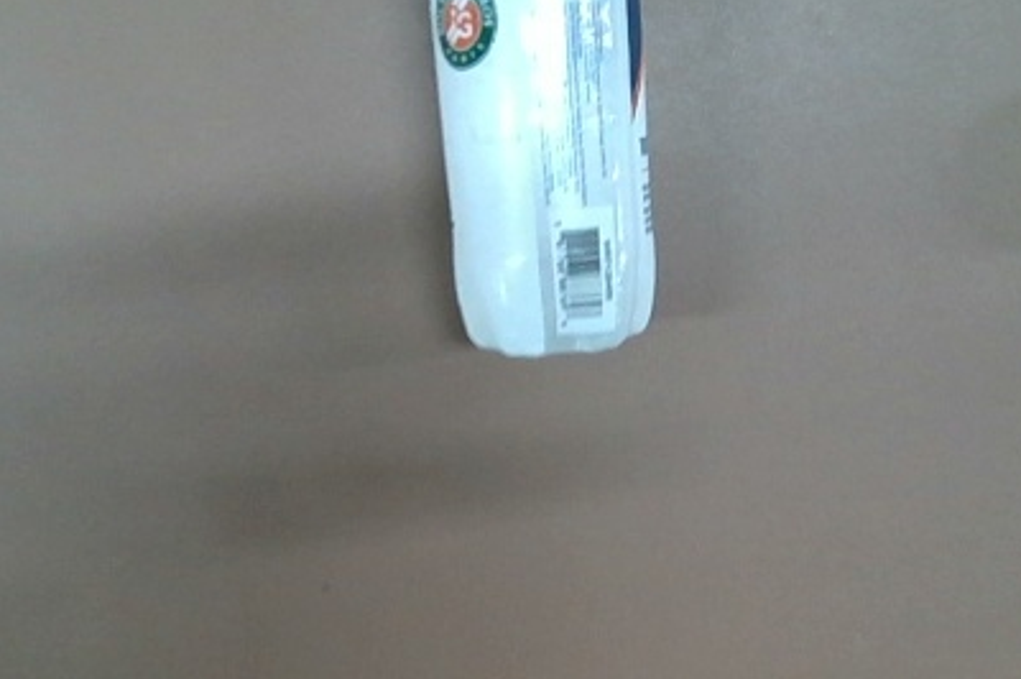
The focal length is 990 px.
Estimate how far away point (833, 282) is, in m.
0.415
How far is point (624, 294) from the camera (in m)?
0.355
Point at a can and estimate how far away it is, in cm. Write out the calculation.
Pixel: (547, 128)
Edges: (438, 91), (644, 79)
Size in the image = √((644 − 438)² + (91 − 79)²) = 206 px
Physical size ≈ 7.1 cm
Depth = focal length × physical size ÷ size in the image = 990 × 7.1 ÷ 206 = 34.1 cm
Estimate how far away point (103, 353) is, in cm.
42.4
